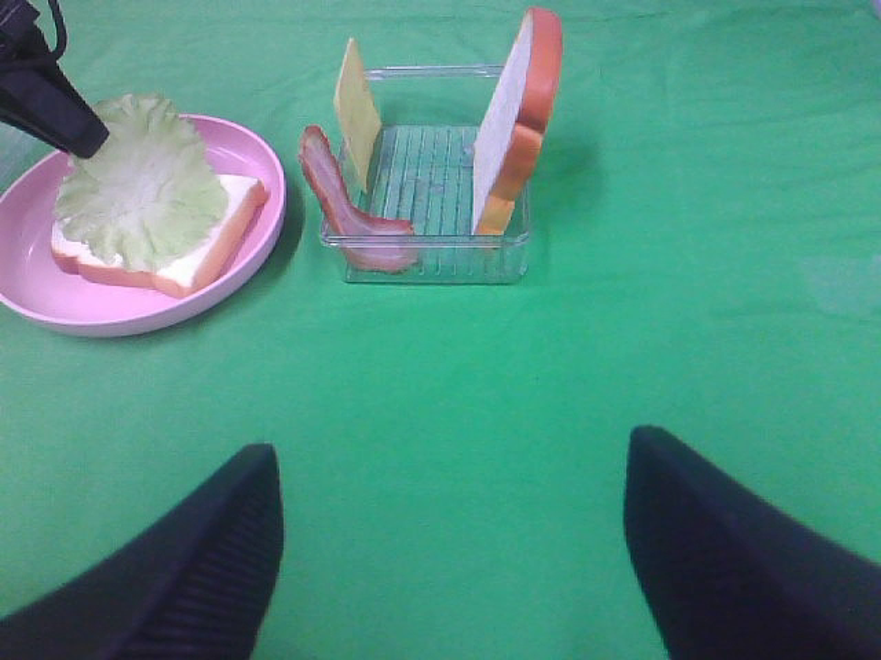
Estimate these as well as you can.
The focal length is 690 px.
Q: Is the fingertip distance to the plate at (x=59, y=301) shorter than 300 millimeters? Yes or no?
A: No.
